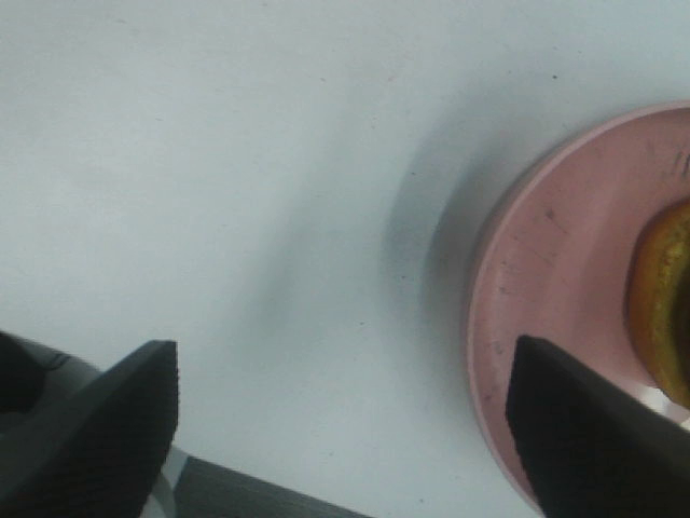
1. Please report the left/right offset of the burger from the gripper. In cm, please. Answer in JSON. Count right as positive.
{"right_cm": 14}
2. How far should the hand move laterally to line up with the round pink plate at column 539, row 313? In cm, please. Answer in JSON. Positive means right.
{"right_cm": 10}
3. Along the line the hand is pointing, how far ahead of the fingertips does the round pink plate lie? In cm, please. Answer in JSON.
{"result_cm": 13}
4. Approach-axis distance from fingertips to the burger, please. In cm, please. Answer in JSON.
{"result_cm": 11}
